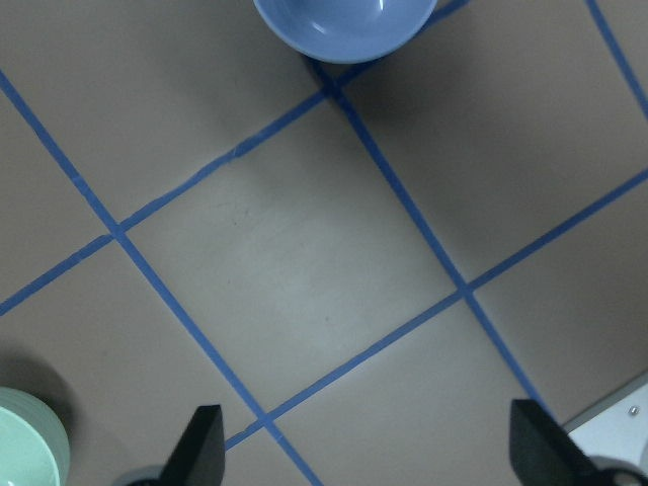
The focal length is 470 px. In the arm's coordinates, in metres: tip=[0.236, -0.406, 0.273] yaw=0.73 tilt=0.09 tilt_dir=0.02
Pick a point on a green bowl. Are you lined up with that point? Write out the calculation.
Green bowl: at (34, 446)
Where the gripper would land: (321, 260)
Gap right in the picture ~ -0.261 m
Gap up in the picture ~ -0.163 m
Picture right, in the arm's axes = (cos(yaw), sin(yaw)) = (cos(0.73), sin(0.73)) = (0.745, 0.667)
Picture up, in the arm's axes = (-sin(yaw), cos(yaw)) = (-0.667, 0.745)
Move = gap right * picture right + gap up * picture up = -0.261 * (0.745, 0.667) + (-0.163) * (-0.667, 0.745) = (-0.086, -0.296) m
Goal = tip + move = (0.236, -0.406) + (-0.086, -0.296) = (0.150, -0.702) m
Length of the move = sqrt((-0.086)**2 + (-0.296)**2) = 0.308 m
Lined up (within 0.02 m)? 0.308 >= 0.02, so no
